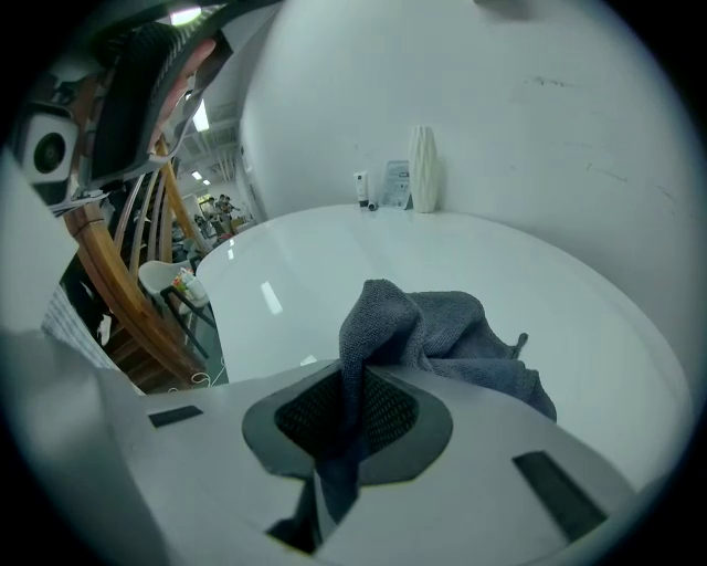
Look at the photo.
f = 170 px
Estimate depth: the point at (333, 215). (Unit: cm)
Maybe 53.7 centimeters.
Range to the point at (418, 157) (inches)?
Roughly 12.8 inches.
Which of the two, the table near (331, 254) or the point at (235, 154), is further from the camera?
The point at (235, 154) is deeper.
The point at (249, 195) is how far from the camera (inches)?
About 126.1 inches.
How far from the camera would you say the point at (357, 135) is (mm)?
Estimated at 503 millimeters.
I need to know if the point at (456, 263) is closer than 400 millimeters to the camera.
Yes
